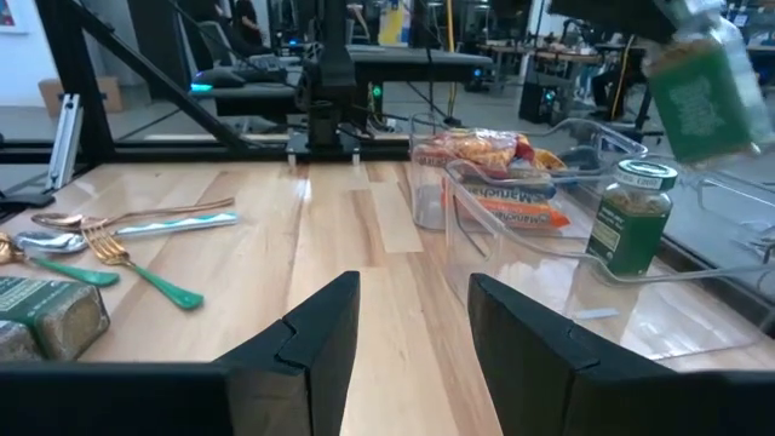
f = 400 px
gap between jaw tips and the green lid located at (x=644, y=175)?
Answer: Around 0.279 m.
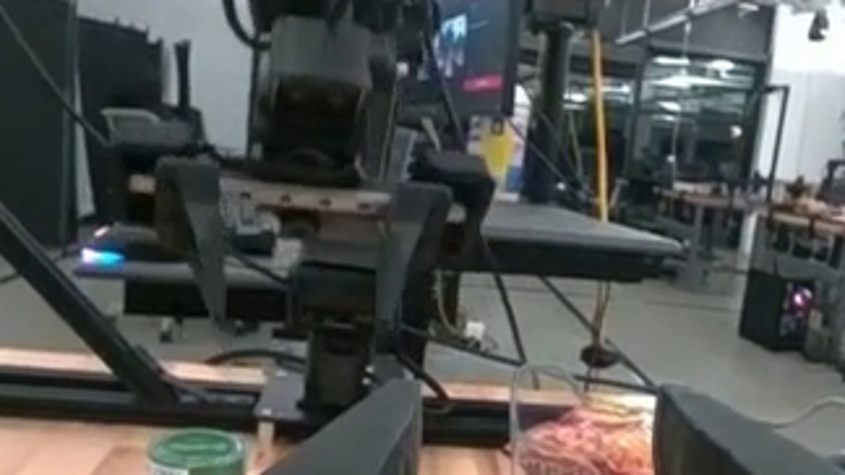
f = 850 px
gap between jaw tips and the lid located at (x=199, y=463)?
Answer: Around 0.294 m.
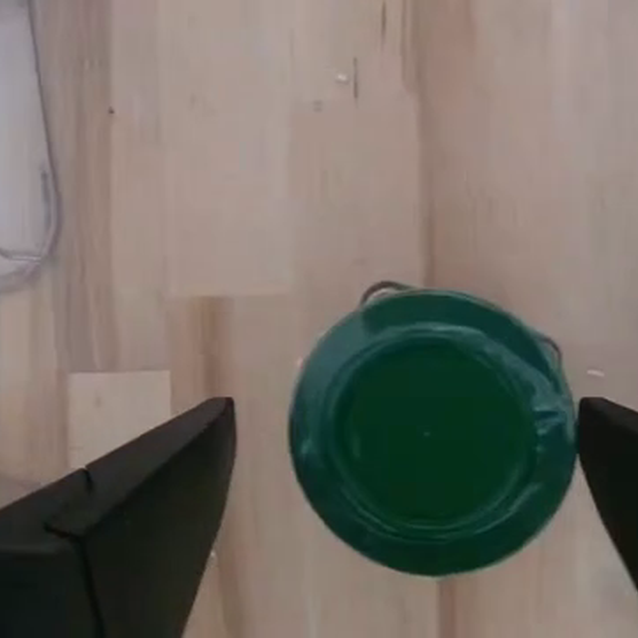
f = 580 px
gap between jaw tips and the green-lidded spice jar located at (x=442, y=415)?
Answer: Around 0.021 m.
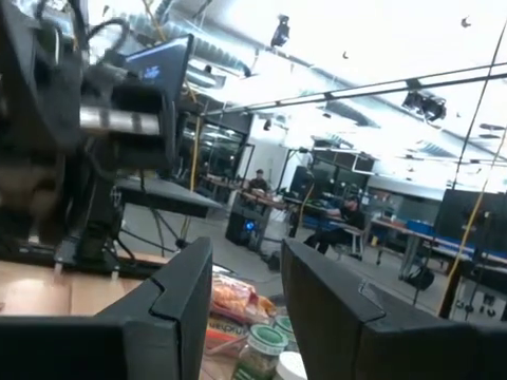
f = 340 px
gap between jaw tips and the jar located at (x=266, y=342)?
Answer: Around 0.276 m.
